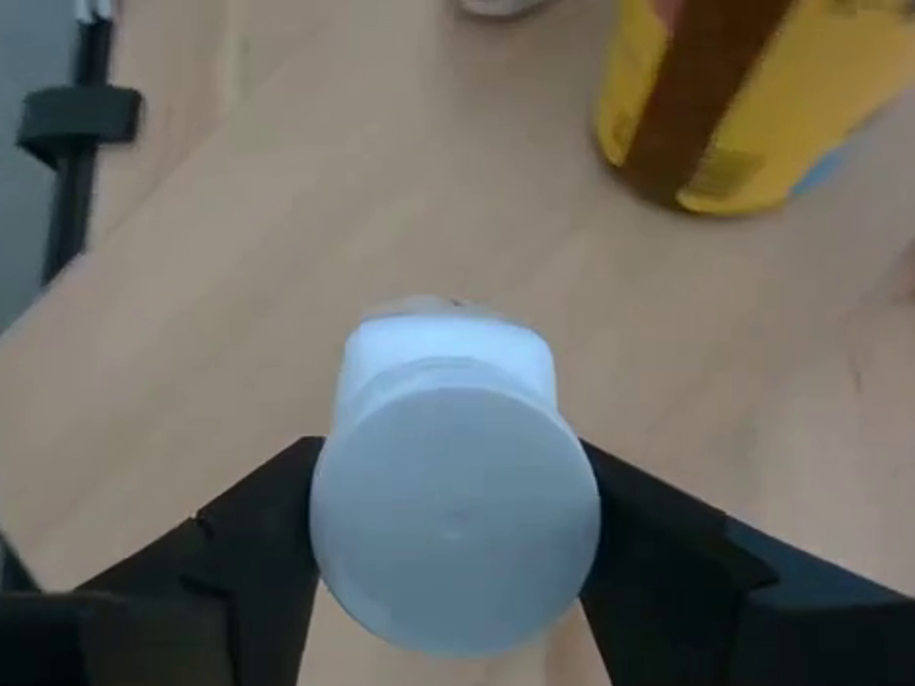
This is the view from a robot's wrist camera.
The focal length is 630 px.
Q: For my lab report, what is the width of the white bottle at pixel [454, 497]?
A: 37 millimetres
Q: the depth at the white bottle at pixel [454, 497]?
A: 80 millimetres
